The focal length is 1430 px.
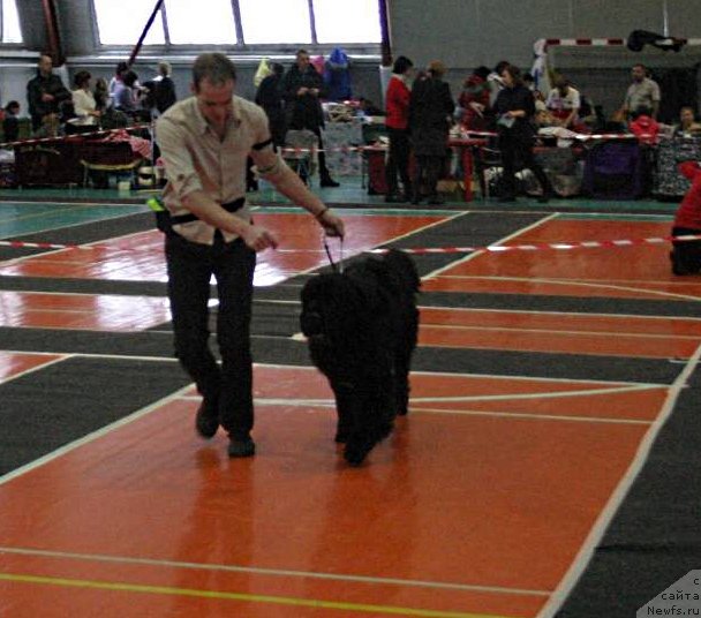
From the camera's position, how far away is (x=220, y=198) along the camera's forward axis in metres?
5.84

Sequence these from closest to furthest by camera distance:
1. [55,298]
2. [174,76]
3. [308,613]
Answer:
[308,613], [55,298], [174,76]

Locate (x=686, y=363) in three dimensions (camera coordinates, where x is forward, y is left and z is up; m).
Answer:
(7.88, -1.85, -0.30)

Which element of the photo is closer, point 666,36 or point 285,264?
point 285,264

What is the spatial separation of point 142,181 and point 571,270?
9742mm

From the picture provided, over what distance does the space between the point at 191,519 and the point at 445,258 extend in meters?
7.41

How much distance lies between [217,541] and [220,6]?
2343 cm

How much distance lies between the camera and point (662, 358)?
318 inches

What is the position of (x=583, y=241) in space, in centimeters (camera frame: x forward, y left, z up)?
(1374, -224, 65)

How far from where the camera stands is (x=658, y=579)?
4457 millimetres

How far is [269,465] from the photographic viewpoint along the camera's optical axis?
5.96 metres

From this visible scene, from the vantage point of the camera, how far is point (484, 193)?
1820 cm

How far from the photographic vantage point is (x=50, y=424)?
6.61 metres

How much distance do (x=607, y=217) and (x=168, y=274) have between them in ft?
34.5

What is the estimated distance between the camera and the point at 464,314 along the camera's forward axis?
965cm

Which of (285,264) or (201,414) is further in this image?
(285,264)

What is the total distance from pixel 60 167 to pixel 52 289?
9.89 meters

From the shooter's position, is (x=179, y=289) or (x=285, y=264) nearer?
(x=179, y=289)

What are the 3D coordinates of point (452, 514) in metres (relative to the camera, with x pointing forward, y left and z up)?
(5.22, -0.37, -0.75)

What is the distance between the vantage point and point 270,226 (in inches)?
602

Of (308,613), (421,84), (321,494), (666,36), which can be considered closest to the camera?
(308,613)

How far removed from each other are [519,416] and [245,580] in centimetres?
245

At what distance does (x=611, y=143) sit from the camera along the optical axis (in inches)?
698
